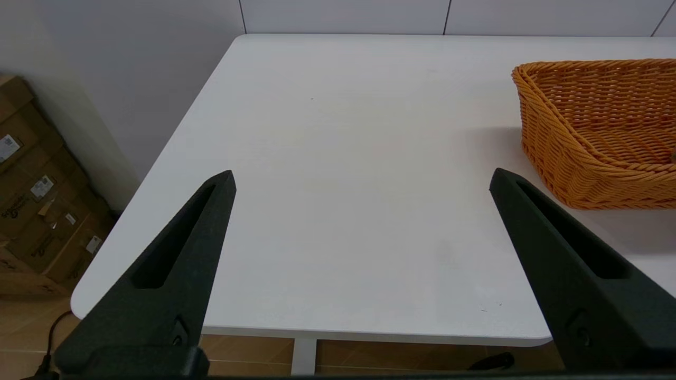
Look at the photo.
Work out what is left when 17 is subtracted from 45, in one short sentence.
Subtracting 17 from 45 leaves 28.

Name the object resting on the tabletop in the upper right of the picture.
It is a woven wicker basket.

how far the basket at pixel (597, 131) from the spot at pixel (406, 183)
A straight line from the basket at pixel (597, 131) to the spot at pixel (406, 183) would be 10.4 inches long.

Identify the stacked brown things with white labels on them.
Cardboard boxes

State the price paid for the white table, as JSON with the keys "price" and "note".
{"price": null, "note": "The photo doesn't show what the table cost, so I can't tell."}

